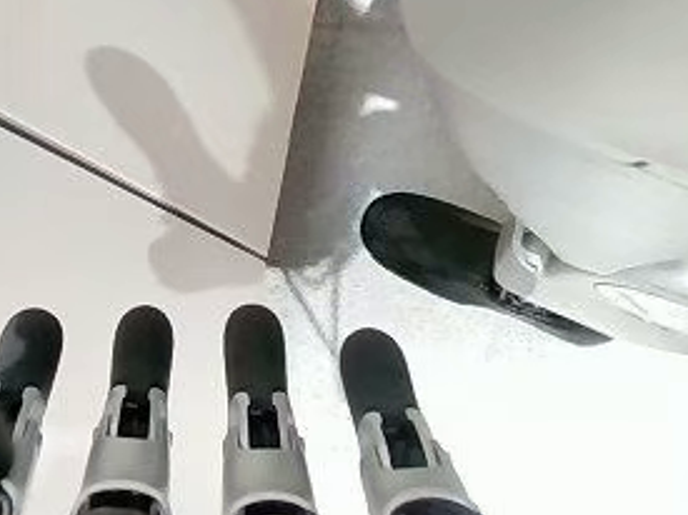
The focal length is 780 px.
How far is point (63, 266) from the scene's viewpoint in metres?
0.252

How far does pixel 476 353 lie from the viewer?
1.966 ft

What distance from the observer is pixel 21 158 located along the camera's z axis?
0.701 feet

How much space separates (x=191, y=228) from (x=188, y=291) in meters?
0.034

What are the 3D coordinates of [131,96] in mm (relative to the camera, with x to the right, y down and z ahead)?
(-78, -60, 279)

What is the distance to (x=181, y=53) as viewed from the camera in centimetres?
32.2

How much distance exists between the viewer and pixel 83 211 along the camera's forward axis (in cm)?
26.0

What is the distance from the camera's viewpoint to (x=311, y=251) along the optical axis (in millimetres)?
600

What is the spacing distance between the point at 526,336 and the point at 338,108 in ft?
0.685

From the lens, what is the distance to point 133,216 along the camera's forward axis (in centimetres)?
30.4

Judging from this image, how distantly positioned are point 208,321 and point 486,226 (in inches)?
9.64

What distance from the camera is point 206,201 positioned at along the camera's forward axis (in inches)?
15.33

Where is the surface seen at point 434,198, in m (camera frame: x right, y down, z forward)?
(0.063, -0.045, 0.601)

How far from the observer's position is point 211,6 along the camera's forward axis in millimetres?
348

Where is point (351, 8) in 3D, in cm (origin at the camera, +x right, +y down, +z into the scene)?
(0.6, -19.7, 62.0)
